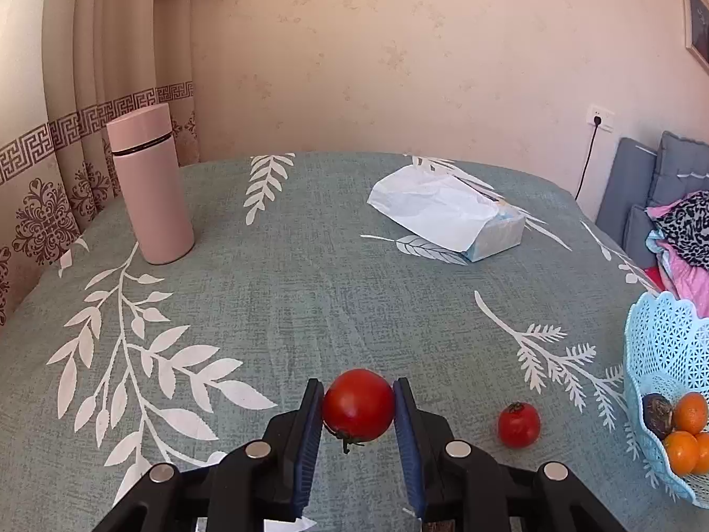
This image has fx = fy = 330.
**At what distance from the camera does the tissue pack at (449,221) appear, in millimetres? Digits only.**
294

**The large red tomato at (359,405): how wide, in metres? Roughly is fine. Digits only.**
0.03

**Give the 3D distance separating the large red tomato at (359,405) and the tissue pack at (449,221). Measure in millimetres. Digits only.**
229

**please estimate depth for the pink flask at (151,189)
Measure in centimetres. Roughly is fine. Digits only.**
25

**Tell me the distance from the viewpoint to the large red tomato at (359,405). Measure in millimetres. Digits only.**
117

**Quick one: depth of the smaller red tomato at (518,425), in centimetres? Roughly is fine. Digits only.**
17

